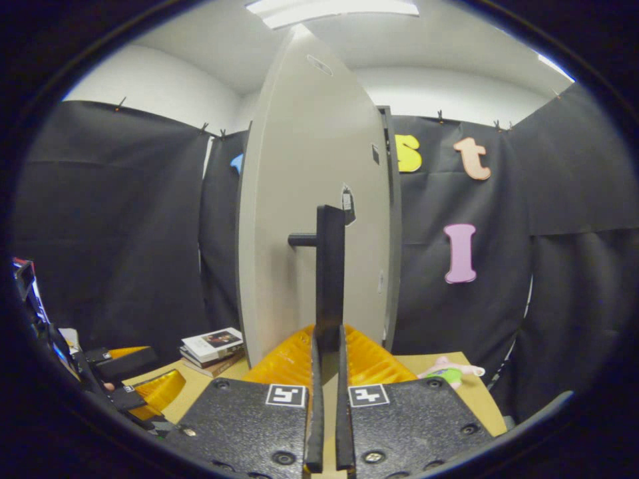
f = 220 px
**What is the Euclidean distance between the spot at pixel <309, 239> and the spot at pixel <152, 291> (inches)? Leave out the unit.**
25.8

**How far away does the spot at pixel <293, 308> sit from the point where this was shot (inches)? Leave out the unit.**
5.4

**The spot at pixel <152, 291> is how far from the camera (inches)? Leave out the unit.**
19.4

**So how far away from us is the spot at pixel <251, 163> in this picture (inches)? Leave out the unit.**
4.7

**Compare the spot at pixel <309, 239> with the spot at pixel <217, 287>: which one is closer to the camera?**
spot at pixel <309, 239>

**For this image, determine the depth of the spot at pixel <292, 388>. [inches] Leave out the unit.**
2.4

